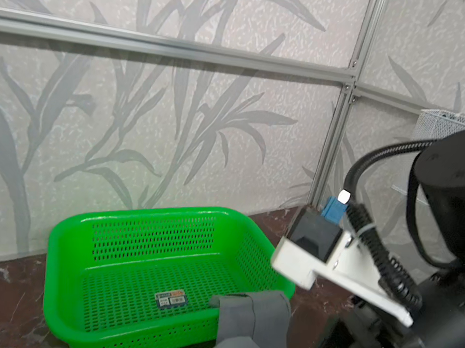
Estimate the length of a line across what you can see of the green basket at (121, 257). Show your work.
Physical size ≈ 24.8 cm
Edges: (146, 210), (180, 346)
Size in the image = √((180 - 146)² + (346 - 210)²) = 140 px
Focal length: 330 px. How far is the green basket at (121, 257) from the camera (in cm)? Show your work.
Depth = focal length × physical size / size in the image = 330 × 24.8 / 140 = 58.5 cm
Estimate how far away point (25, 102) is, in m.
0.548
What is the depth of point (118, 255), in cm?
63.5
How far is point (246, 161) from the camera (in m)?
0.886
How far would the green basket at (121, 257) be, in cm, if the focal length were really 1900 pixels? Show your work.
Depth = focal length × physical size / size in the image = 1900 × 24.8 / 140 = 336.6 cm
